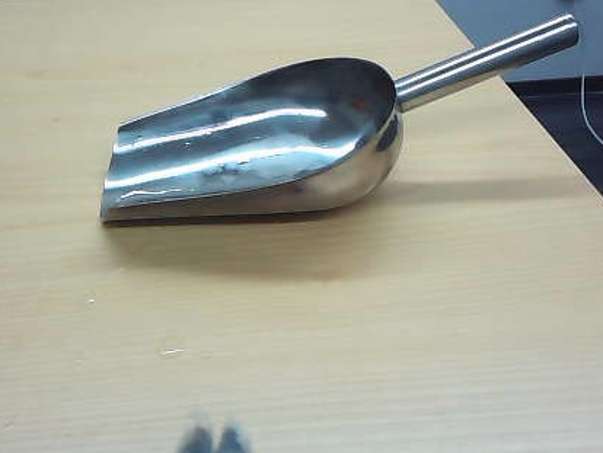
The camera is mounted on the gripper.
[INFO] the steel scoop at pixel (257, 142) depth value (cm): 37.8
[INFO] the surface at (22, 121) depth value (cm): 44.1
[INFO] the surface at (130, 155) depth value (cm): 37.4
